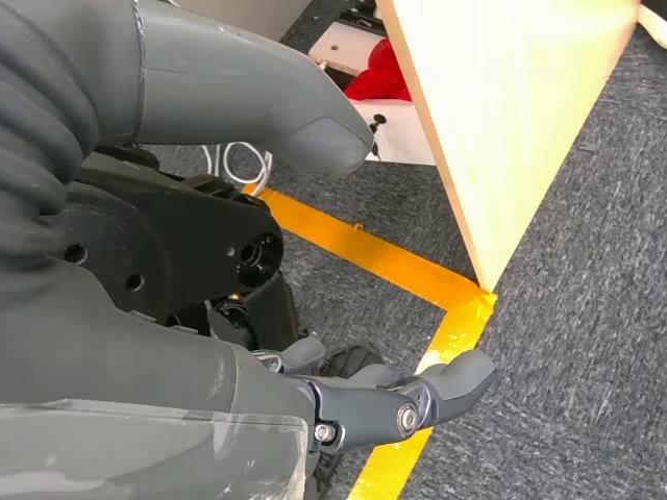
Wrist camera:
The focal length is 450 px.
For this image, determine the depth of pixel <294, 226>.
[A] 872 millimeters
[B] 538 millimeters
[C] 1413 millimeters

[A]

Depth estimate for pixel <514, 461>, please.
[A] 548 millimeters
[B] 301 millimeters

[A]

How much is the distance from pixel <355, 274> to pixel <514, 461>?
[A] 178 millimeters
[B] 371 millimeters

[B]

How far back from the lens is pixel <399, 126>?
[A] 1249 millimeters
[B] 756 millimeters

[B]

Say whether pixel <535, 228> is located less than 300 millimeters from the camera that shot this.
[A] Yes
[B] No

[B]

